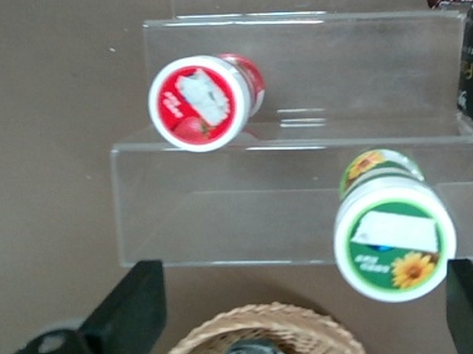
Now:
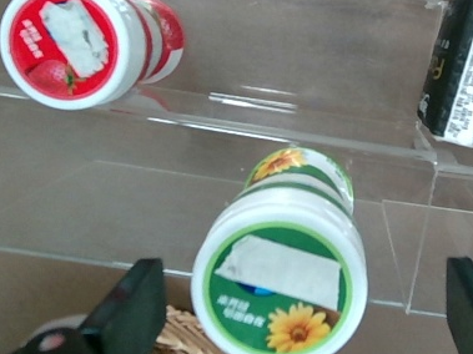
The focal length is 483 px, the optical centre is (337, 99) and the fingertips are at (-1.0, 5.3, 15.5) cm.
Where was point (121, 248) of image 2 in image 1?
[254, 249]
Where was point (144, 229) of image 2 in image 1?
[269, 232]
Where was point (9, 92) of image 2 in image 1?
[154, 147]
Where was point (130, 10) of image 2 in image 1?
[236, 70]
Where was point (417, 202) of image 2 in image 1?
[472, 176]
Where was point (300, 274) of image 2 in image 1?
[408, 232]
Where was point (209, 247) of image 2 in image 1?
[344, 224]
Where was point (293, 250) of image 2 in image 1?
[401, 216]
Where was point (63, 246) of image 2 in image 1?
[209, 255]
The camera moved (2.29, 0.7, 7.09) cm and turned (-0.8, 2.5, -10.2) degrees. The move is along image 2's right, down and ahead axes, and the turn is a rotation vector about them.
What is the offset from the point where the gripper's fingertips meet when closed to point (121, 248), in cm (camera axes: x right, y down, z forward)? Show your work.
Same point in image 1: (254, 249)
Lens distortion: small
Corrected for the turn = (254, 249) rotated by (0.8, -2.5, 10.2) degrees = (208, 224)
Parallax in x = 208 - 121 = 87 px
Pixels from centre = 208 - 337 = -129 px
Depth = (focal length × move right - pixels from centre × move ahead) / parallax = (483 × 2.29 - (-129) × 7.09) / 87 = (1106.07 - (-914.61)) / 87 = 2020.68 / 87 = 23.2 cm
Right of the camera ≈ -10.5 cm
Down from the camera ≈ 7.3 cm
Offset = (right, down, depth) - fingertips = (-10.5, 7.3, 23.2) - (-1.0, 5.3, 15.5) = (-9.5, 2.0, 7.7) cm
Is that point where the fingertips would close? no
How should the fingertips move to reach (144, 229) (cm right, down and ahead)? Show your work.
Same point in image 1: (269, 232)
Lens distortion: small
Corrected for the turn = (269, 232) rotated by (0.8, -2.5, 10.2) degrees = (226, 210)
Parallax in x = 226 - 144 = 82 px
Pixels from centre = 226 - 337 = -111 px
Depth = (focal length × move right - pixels from centre × move ahead) / parallax = (483 × 2.29 - (-111) × 7.09) / 82 = (1106.07 - (-786.99)) / 82 = 1893.06 / 82 = 23.1 cm
Right of the camera ≈ -9.4 cm
Down from the camera ≈ 6.4 cm
Offset = (right, down, depth) - fingertips = (-9.4, 6.4, 23.1) - (-1.0, 5.3, 15.5) = (-8.4, 1.1, 7.6) cm
Is that point where the fingertips would close? no
